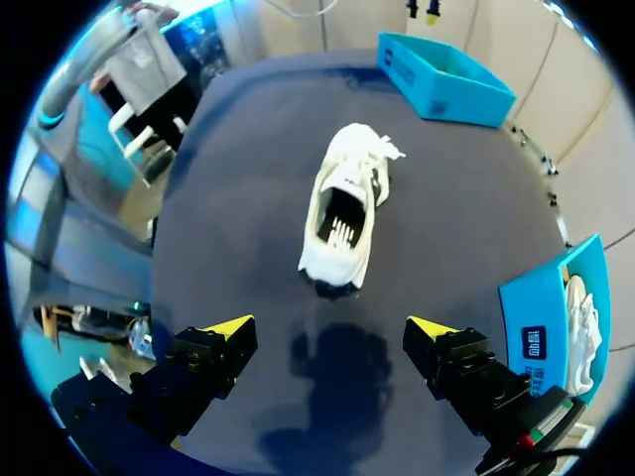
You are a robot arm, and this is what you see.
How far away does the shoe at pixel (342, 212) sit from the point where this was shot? approximately 28.3 cm
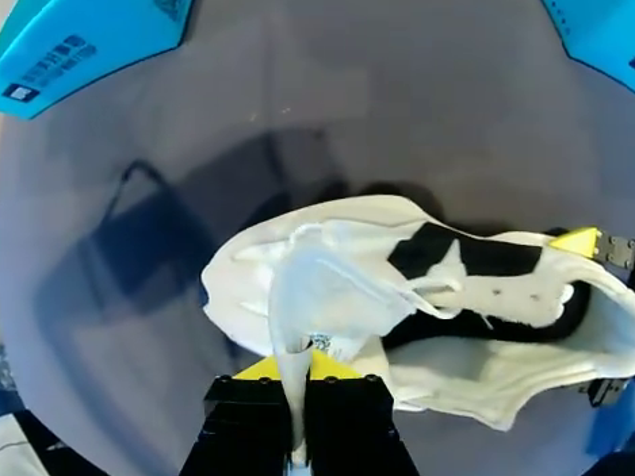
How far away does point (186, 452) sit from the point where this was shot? approximately 23.8 cm
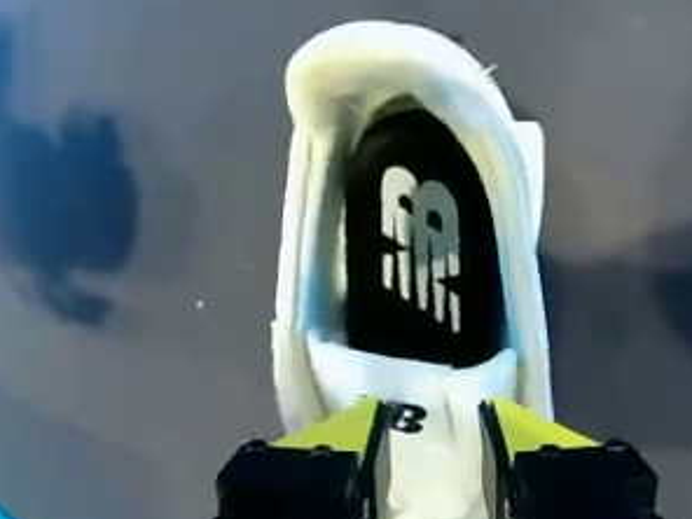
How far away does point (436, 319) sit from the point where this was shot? approximately 17.8 cm
